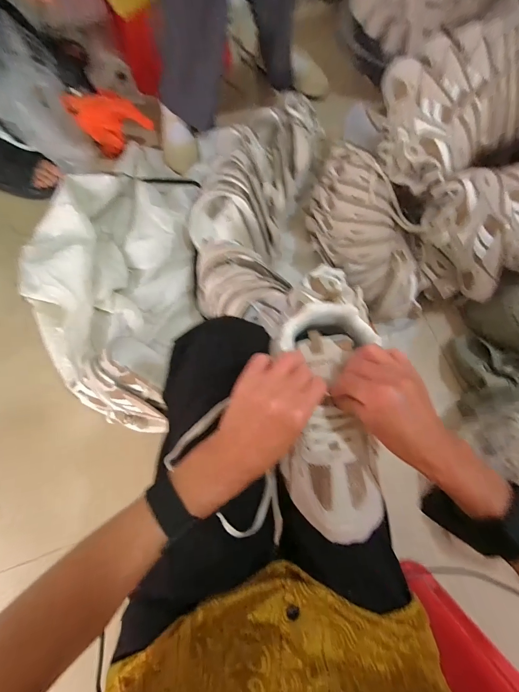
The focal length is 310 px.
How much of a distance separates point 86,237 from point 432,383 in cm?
88.0

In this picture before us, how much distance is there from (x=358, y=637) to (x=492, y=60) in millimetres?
878

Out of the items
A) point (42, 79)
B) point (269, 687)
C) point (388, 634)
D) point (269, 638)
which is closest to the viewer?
point (269, 687)

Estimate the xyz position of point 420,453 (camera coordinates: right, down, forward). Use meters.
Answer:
(0.135, 0.090, 0.264)

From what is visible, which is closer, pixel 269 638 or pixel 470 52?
pixel 269 638

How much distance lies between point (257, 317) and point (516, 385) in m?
0.570

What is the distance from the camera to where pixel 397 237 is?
66.9 cm

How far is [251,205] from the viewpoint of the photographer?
2.292 feet

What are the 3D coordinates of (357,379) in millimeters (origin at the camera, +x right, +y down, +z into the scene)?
(91, 31, 293)

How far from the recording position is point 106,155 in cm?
84.6

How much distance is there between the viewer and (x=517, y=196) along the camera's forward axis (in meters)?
0.549

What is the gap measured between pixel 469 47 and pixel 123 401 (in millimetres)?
938

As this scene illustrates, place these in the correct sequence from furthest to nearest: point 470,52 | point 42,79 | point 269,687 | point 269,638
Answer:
1. point 42,79
2. point 470,52
3. point 269,638
4. point 269,687

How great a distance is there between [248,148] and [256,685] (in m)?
0.829

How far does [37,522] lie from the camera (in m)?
0.825

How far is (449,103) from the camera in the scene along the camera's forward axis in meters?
0.564

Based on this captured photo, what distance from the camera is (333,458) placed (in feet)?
1.043

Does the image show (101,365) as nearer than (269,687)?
No

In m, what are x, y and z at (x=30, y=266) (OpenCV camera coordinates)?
(-0.549, -0.190, 0.754)

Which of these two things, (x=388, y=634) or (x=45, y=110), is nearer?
(x=388, y=634)

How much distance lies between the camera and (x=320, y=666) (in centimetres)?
27.1

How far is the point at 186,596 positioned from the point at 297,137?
82.7 centimetres

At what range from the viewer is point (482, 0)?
655mm
